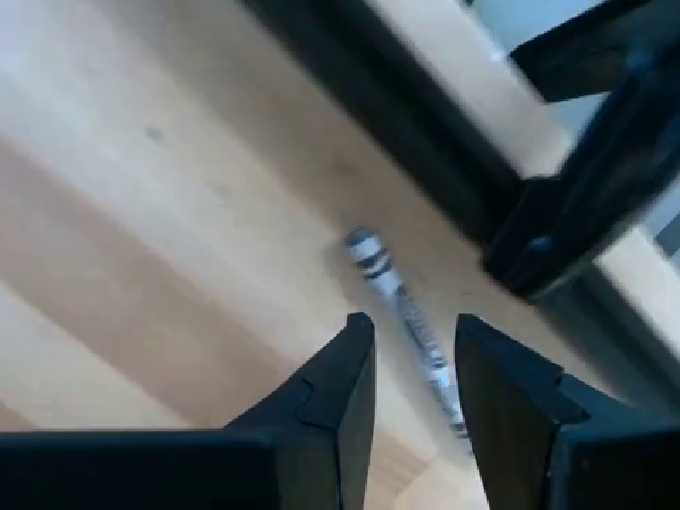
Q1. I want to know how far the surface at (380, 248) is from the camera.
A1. Maybe 13.3 cm.

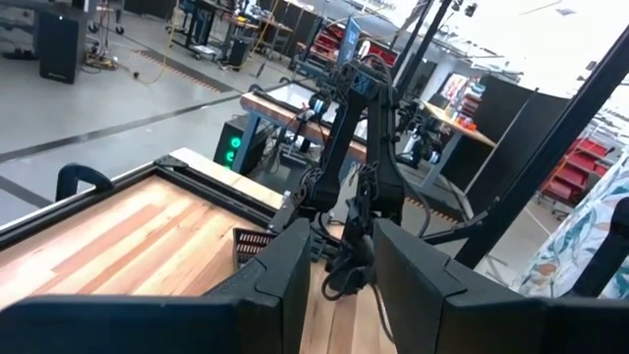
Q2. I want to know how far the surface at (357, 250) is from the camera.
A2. Maybe 55.5 cm.

